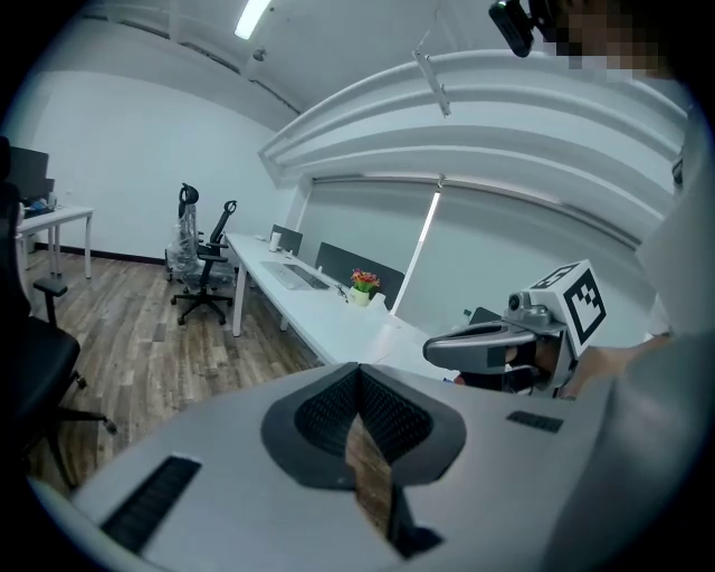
i need the depth for the point at (209, 329)

119.9 cm

Quick one: the point at (390, 241) nearer the lens than the point at (422, 289)?

No

Who's farther from the camera here, the point at (209, 283) or the point at (459, 227)?

The point at (209, 283)

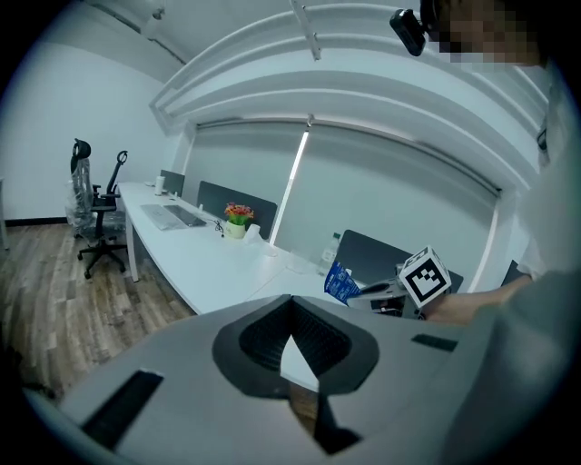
i need the depth for the point at (386, 133)

75.7 cm

Quick one: the point at (368, 134) nearer the lens than the point at (222, 163)?

Yes

Who's farther from the camera here, the point at (170, 189) or the point at (196, 277)?

The point at (170, 189)

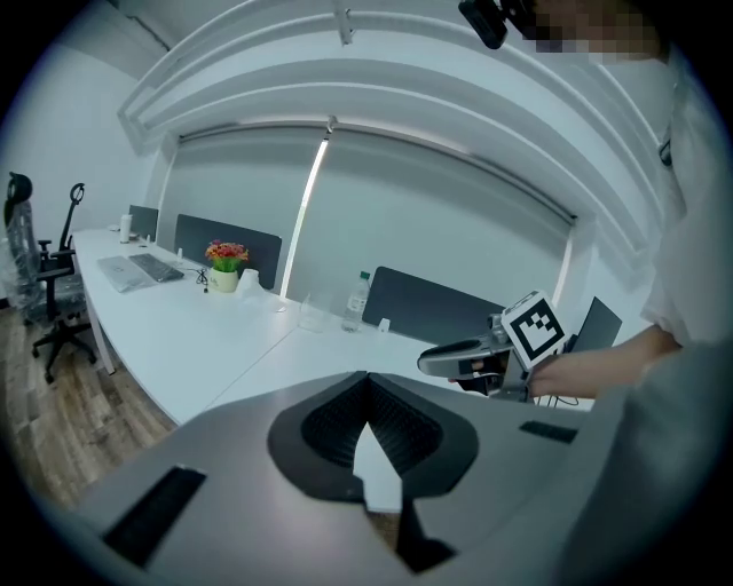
i need the depth for the point at (502, 377)

17.5 cm

Quick one: the point at (381, 294) nearer the lens than the point at (346, 229)?

Yes

Who's farther from the camera here, the point at (364, 333) or the point at (367, 252)?

The point at (367, 252)

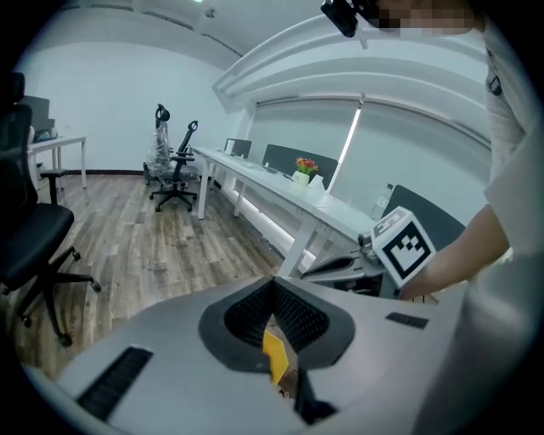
i need the depth for the point at (190, 190)

204.0 cm

Quick one: the point at (291, 159) nearer the lens than the point at (270, 227)?

Yes

Who's farther from the camera here, the point at (272, 102) or the point at (304, 268)?

The point at (272, 102)

